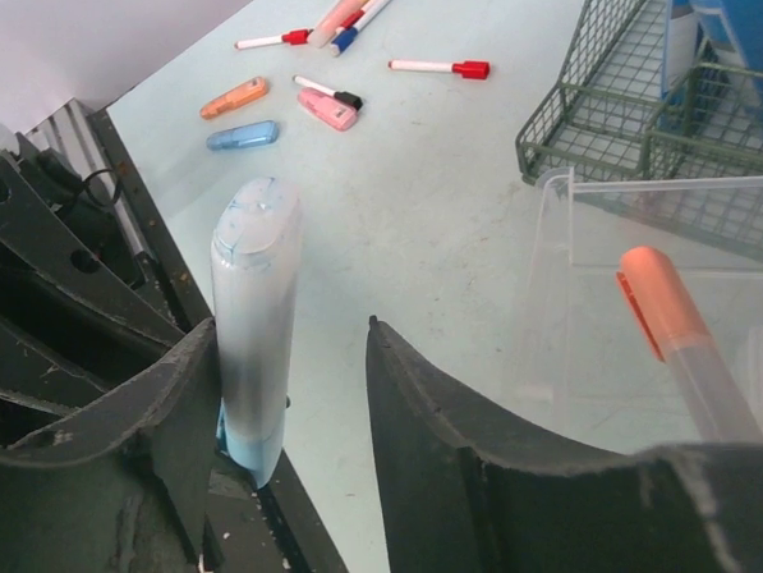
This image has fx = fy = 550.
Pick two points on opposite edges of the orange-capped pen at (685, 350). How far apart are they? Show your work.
Physical size ≈ 1.8 cm
Opposite edges: (665, 362), (712, 337)
Size in pixels = √((712 − 665)² + (362 − 337)²) = 53 px
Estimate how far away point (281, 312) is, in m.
0.114
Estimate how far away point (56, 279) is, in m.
0.164
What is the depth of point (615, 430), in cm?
33.3
